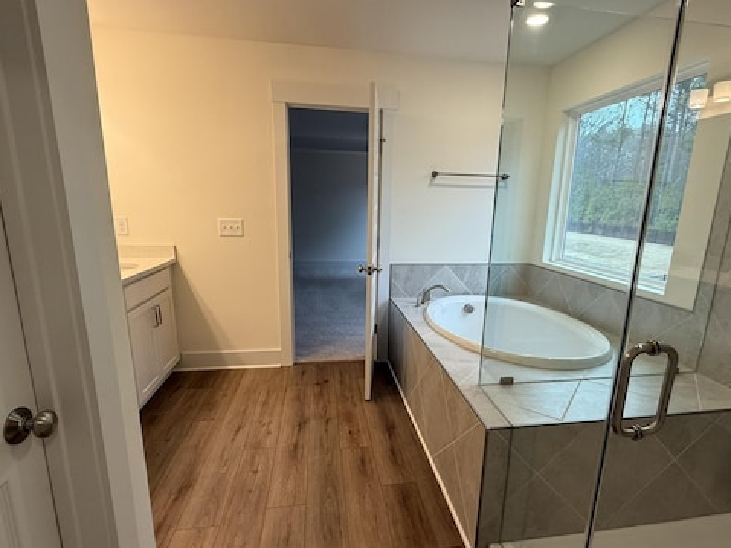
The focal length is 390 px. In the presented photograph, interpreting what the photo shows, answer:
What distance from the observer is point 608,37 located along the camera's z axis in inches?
87.1

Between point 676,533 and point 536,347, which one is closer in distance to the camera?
point 676,533

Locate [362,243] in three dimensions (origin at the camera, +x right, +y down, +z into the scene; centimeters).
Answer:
(-2, -59, 797)

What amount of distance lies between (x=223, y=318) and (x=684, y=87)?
314 cm

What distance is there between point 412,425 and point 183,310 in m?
1.93

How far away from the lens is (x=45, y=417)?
800mm

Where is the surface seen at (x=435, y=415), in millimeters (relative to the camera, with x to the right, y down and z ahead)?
(367, 733, 1932)

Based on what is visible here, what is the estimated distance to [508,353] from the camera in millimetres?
1851

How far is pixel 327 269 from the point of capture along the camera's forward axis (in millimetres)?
7608

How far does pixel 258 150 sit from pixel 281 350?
5.01 feet

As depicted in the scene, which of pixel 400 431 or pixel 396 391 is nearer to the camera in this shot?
pixel 400 431

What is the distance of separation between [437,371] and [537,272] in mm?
1366

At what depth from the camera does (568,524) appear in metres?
1.44

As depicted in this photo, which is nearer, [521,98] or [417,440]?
[417,440]

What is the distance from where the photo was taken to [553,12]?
219 centimetres

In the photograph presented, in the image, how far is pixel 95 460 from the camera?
0.84 m

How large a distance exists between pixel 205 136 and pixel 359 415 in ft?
7.11

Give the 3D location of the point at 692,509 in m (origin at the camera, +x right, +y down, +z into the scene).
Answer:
(1.41, 1.01, 1.53)

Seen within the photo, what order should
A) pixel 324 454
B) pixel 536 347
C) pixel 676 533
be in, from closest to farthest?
pixel 676 533
pixel 324 454
pixel 536 347

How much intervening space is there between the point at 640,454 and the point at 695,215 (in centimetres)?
115

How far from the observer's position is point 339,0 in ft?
7.21

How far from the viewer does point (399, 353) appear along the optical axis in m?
2.84

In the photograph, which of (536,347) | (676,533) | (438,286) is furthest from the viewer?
(438,286)
